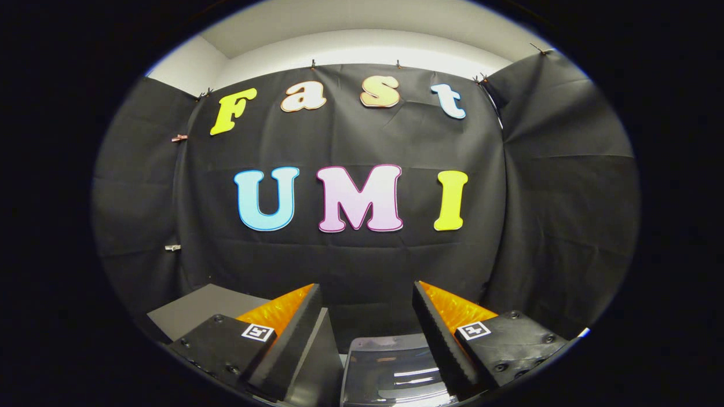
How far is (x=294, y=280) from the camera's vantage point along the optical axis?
0.80 meters

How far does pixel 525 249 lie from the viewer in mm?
659

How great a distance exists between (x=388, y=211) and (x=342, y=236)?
23.8cm

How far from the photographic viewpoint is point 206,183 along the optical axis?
801 millimetres

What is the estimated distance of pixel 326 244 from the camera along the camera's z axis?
809mm

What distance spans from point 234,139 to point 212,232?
23.57 inches

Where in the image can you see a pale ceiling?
(353, 18)

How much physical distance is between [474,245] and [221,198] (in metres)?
1.34

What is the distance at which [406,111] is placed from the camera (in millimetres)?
826

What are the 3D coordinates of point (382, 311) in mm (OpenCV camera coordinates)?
(99, 617, 803)

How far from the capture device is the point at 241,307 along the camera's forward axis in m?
0.32

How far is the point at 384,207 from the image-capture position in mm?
814

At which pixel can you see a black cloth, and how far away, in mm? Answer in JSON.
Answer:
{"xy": [364, 255], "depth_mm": 807}

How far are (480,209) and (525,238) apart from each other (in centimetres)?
31.5

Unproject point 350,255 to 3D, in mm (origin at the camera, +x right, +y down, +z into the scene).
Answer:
(-53, 263, 807)

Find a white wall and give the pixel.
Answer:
(364, 50)

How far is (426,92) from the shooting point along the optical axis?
82.7 cm
